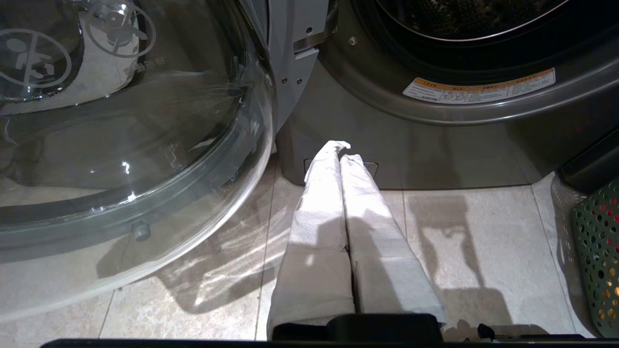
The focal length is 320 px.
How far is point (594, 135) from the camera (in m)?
0.64
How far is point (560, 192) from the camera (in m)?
0.82
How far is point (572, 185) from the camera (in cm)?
80.4
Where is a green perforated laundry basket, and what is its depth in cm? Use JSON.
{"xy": [594, 216], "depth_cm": 69.0}
